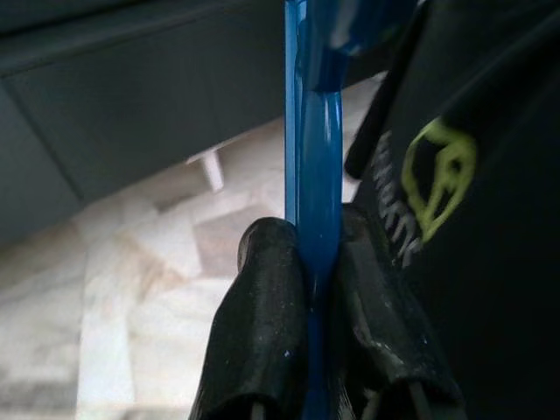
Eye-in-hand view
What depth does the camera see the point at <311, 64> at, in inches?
Relative to the camera, the point at <311, 64> sits at a depth of 2.6 inches.

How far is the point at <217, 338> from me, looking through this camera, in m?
Measured from the camera, the point at <217, 338> is 0.060 metres away.

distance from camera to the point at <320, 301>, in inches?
The estimated depth of the point at <320, 301> from the camera is 3.0 inches.

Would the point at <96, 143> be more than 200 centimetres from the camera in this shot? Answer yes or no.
No.

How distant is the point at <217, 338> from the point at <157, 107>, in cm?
The distance separating the point at <157, 107> and the point at <217, 338> is roughly 88.5 centimetres.

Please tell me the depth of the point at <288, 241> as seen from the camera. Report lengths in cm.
From the viewpoint of this photo, the point at <288, 241> is 7.9 centimetres away.

